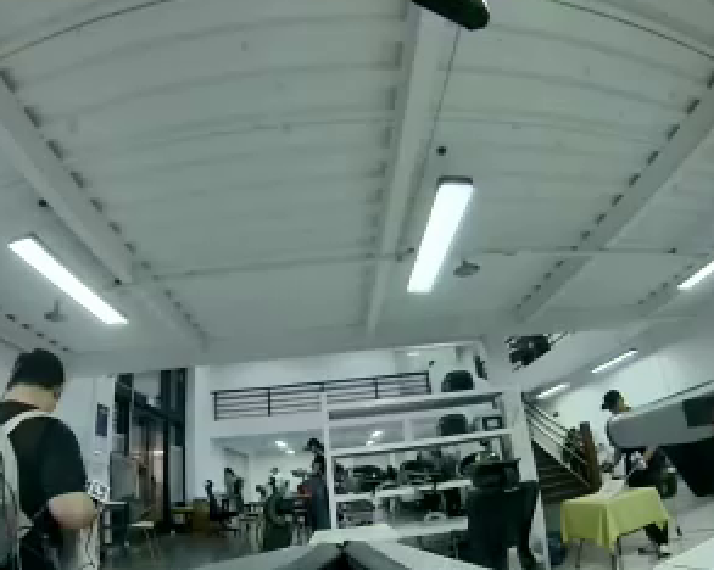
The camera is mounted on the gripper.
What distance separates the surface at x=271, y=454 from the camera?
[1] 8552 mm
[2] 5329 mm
[2] 5329 mm
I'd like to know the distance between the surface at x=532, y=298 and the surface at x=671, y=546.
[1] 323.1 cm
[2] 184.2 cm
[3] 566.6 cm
[1] 323.1 cm
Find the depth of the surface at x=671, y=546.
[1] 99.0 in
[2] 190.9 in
[1] 99.0 in
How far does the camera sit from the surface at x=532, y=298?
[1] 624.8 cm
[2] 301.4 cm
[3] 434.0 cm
[3] 434.0 cm
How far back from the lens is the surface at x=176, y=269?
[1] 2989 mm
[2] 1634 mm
[1] 2989 mm
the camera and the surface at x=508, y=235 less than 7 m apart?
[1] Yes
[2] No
[1] Yes
